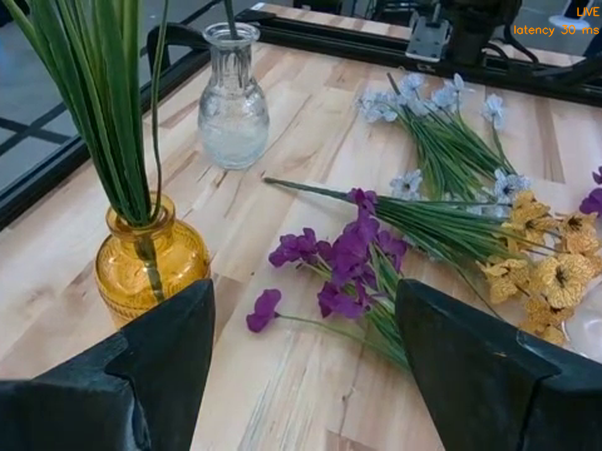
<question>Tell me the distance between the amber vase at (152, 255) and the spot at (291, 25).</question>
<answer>Approximately 63.2 centimetres</answer>
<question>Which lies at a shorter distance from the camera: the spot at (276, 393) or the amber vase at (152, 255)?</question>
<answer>The amber vase at (152, 255)</answer>
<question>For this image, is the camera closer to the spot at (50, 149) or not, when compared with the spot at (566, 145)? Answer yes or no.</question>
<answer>No</answer>
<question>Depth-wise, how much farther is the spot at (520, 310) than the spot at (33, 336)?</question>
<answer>Approximately 5.7 centimetres</answer>
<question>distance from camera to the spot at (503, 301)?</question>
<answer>Approximately 31.7 centimetres</answer>
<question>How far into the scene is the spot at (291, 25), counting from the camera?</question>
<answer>Approximately 71.2 centimetres</answer>
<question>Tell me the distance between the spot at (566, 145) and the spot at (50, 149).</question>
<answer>Approximately 196.0 centimetres</answer>
